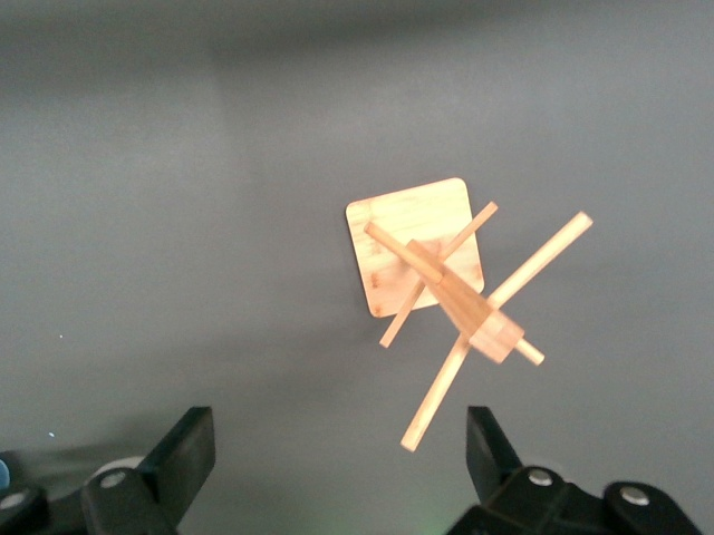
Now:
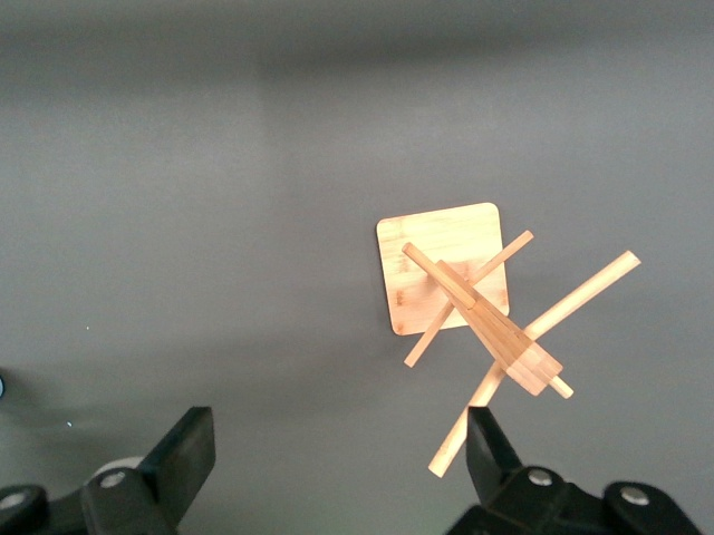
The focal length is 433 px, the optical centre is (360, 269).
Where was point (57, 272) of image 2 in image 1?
[23, 281]
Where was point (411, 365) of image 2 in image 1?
[386, 345]
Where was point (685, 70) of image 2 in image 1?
[639, 33]
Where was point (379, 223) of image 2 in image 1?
[348, 207]
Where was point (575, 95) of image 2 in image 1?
[533, 64]
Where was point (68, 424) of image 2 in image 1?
[50, 434]
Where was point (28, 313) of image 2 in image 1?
out of view
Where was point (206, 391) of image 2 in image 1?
[189, 389]
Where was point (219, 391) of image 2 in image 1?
[201, 388]
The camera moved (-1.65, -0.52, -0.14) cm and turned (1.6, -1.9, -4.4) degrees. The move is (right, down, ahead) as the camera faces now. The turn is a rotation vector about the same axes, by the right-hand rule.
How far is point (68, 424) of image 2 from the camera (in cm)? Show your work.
Match in image 1: (50, 434)
Lens distortion: small
With the camera's turn undone = (50, 434) rotated by (-1.6, 1.9, 4.4) degrees = (56, 420)
Shift in x = 56 - 68 = -12 px
Pixels from centre = 56 - 360 = -304 px
Depth = (focal length * move right - pixels from centre * move ahead) / shift = (433 * (-1.65) - (-304) * (-0.14)) / (-12) = (-714.45 - 42.56) / (-12) = -757.01 / (-12) = 63.1 cm
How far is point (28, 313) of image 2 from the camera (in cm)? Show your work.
Match in image 1: out of view, so can't triangulate
Depth by eye ~ 60.3 cm
